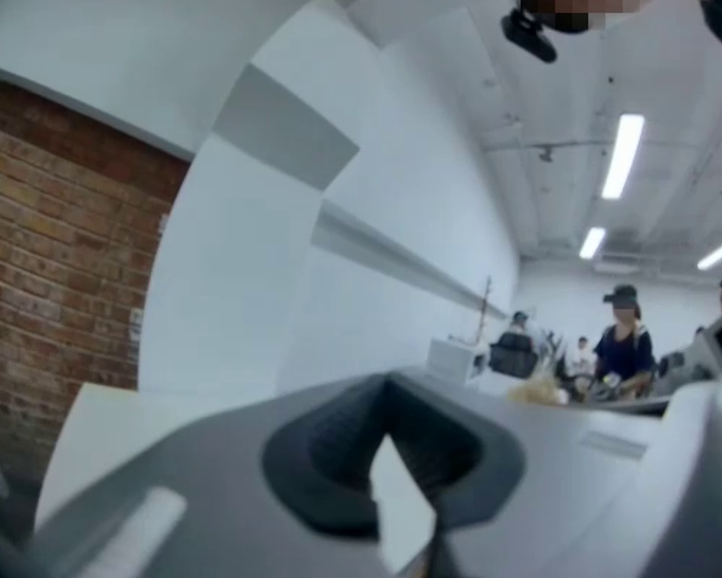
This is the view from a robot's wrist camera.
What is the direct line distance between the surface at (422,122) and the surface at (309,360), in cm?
145.1 cm
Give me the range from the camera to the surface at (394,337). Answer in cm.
137.1 cm
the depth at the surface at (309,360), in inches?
38.0 in
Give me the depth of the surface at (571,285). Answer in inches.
133.4 in
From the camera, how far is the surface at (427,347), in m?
1.706 m
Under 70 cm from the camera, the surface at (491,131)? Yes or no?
no
